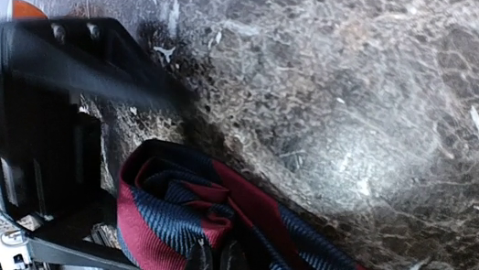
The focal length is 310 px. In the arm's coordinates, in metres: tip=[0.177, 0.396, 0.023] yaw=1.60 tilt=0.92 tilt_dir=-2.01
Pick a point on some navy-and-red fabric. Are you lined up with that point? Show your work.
Navy-and-red fabric: at (181, 199)
Where the gripper would land if it went straight down: (250, 239)
Error right in the picture ≈ -0.013 m
Error up in the picture ≈ 0.017 m
Picture right, in the arm's axes = (cos(yaw), sin(yaw)) = (cos(1.60), sin(1.60)) = (-0.029, 1.000)
Picture up, in the arm's axes = (-sin(yaw), cos(yaw)) = (-1.000, -0.029)
Move = error right × picture right + error up × picture up = -0.013 × (-0.029, 1.000) + 0.017 × (-1.000, -0.029) = (-0.017, -0.013) m
New position = tip + move = (0.177, 0.396) + (-0.017, -0.013) = (0.160, 0.383) m
Length of the move = √((-0.017)² + (-0.013)²) = 0.021 m
Lined up (within 0.02 m)? 0.021 ≥ 0.02, so no
